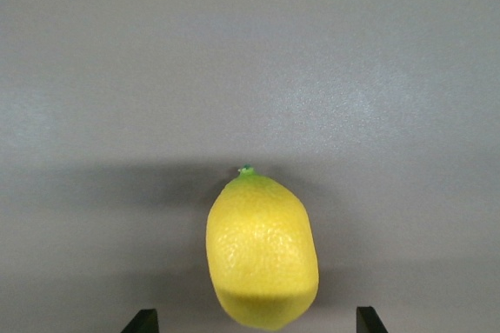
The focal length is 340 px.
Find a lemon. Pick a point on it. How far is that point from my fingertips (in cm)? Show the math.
Where the fingertips would meet: pixel (258, 312), depth ~ 16.4 cm
Lemon: pixel (263, 270), depth ~ 15.9 cm
Ahead = object depth - fingertip depth = 15.9 - 16.4 = -0.5 cm
Right of the fingertips ~ 0.3 cm
Down from the fingertips ~ -2.2 cm
Straight-line distance = sqrt(ahead**2 + right**2 + down**2) = sqrt((-0.5)**2 + 0.3**2 + (-2.2)**2) = 2.3 cm
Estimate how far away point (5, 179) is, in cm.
21.3
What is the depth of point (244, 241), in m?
0.160
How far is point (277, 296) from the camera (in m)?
0.161
